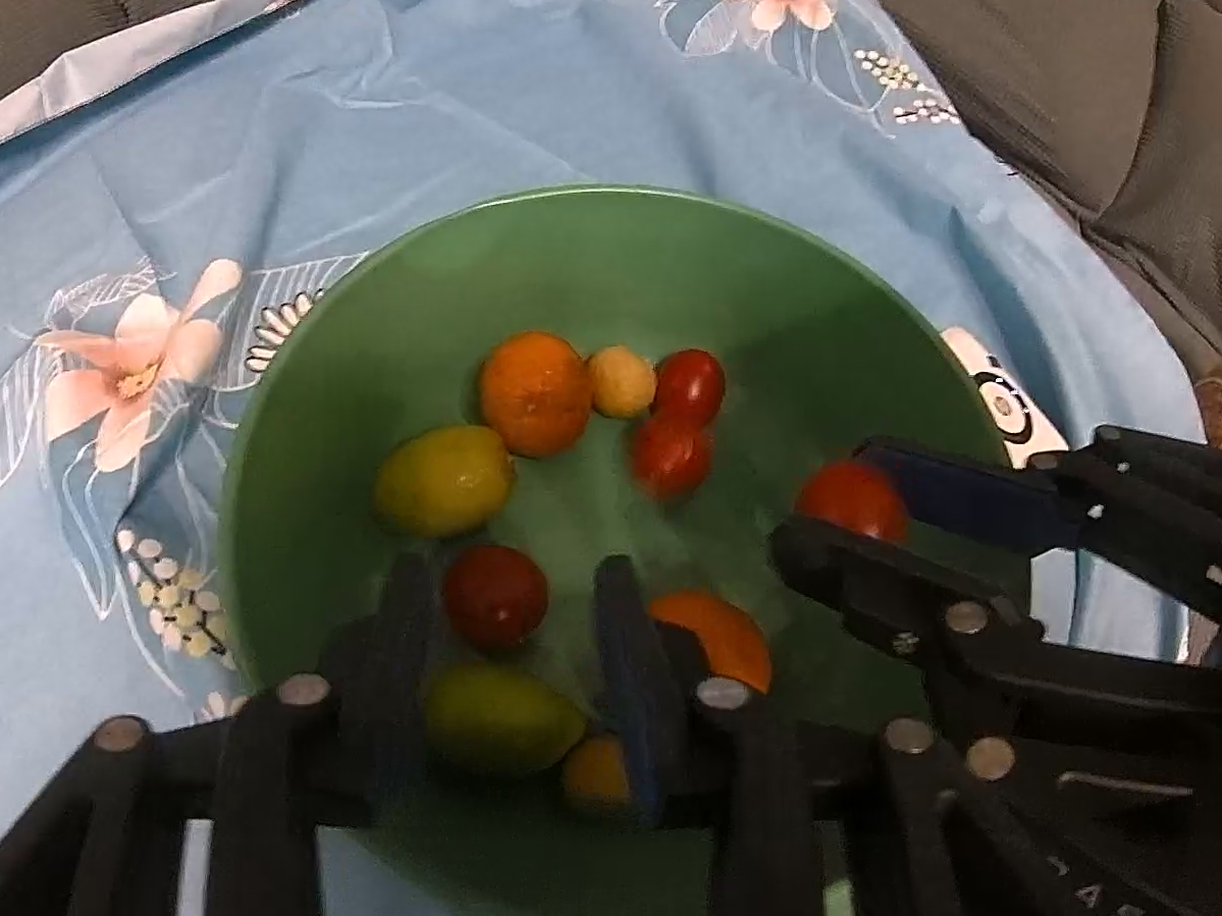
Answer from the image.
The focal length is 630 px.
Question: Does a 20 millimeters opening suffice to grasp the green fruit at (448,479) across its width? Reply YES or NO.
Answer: NO

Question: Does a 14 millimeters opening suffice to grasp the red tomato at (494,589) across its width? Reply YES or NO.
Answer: NO

